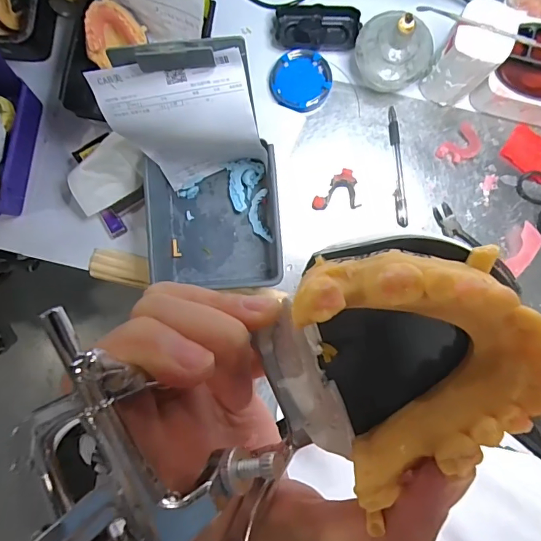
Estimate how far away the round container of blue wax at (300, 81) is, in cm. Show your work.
Opposite edges: (268, 81), (332, 81)
True size parallel to the image plane ≈ 8.4 cm
Apparent size = 332 - 268 = 64 px
Focal length ≈ 440 px
Distance = focal length * true size / apparent size = 440 * 8.4 / 64 = 57.8 cm
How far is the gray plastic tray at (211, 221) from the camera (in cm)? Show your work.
Opposite edges: (262, 141), (262, 287)
True size parallel to the image plane ≈ 18.3 cm
Apparent size = 287 - 141 = 146 px
Distance = focal length * true size / apparent size = 440 * 18.3 / 146 = 55.2 cm
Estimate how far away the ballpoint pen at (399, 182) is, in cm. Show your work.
Opposite edges: (390, 106), (402, 227)
True size parallel to the image plane ≈ 16.0 cm
Apparent size = sqrt((402 - 390)^2 + (227 - 106)^2) = 122 px
Distance = focal length * true size / apparent size = 440 * 16.0 / 122 = 57.7 cm
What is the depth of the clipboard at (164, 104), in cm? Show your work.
Opposite edges: (95, 100), (246, 54)
True size parallel to the image plane ≈ 17.4 cm
Apparent size = sqrt((246 - 95)^2 + (100 - 54)^2) = 158 px
Distance = focal length * true size / apparent size = 440 * 17.4 / 158 = 48.5 cm
